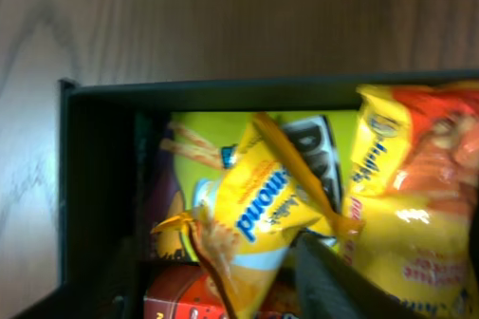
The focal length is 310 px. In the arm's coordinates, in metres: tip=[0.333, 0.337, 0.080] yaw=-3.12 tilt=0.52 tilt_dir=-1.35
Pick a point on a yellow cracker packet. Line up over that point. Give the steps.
Yellow cracker packet: pixel (241, 229)
Spot straight below the gripper: (219, 241)
Gap right in the picture ~ 0.008 m
Gap up in the picture ~ 0.006 m
Picture right, in the arm's axes = (cos(yaw), sin(yaw)) = (cos(-3.12), sin(-3.12)) = (-1.000, -0.022)
Picture up, in the arm's axes = (-sin(yaw), cos(yaw)) = (0.022, -1.000)
Move = gap right * picture right + gap up * picture up = 0.008 * (-1.000, -0.022) + 0.006 * (0.022, -1.000) = (-0.008, -0.006) m
New position = tip + move = (0.333, 0.337) + (-0.008, -0.006) = (0.325, 0.331) m
Length of the move = sqrt((-0.008)**2 + (-0.006)**2) = 0.010 m
Lined up before the move (within 0.02 m)? 0.010 < 0.02, so yes
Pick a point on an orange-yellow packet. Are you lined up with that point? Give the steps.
Orange-yellow packet: pixel (431, 129)
Spot straight below the gripper: (219, 241)
Gap right in the picture ~ 0.075 m
Gap up in the picture ~ 0.041 m
Picture right, in the arm's axes = (cos(yaw), sin(yaw)) = (cos(-3.12), sin(-3.12)) = (-1.000, -0.022)
Picture up, in the arm's axes = (-sin(yaw), cos(yaw)) = (0.022, -1.000)
Move = gap right * picture right + gap up * picture up = 0.075 * (-1.000, -0.022) + 0.041 * (0.022, -1.000) = (-0.074, -0.043) m
New position = tip + move = (0.333, 0.337) + (-0.074, -0.043) = (0.259, 0.294) m
Length of the move = sqrt((-0.074)**2 + (-0.043)**2) = 0.086 m
Lined up (within 0.02 m)? 0.086 >= 0.02, so no
